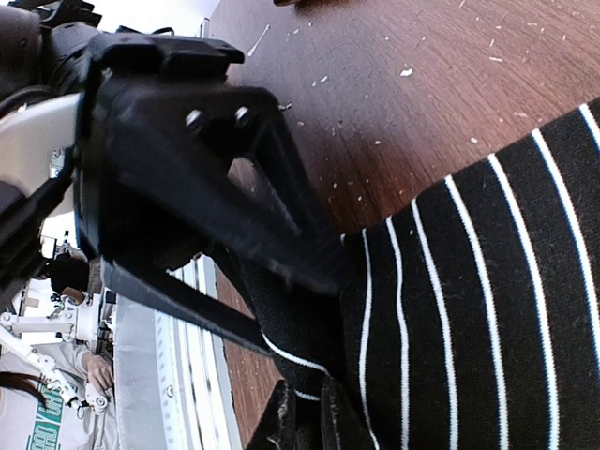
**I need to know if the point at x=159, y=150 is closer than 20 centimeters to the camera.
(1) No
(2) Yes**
(2) Yes

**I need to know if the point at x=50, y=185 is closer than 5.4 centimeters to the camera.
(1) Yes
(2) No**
(2) No

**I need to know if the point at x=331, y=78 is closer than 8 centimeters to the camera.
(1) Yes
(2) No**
(2) No

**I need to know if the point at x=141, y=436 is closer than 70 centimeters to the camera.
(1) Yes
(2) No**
(1) Yes

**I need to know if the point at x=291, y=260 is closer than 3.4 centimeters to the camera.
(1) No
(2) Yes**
(1) No

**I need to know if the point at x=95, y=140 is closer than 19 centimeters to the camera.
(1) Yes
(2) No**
(1) Yes

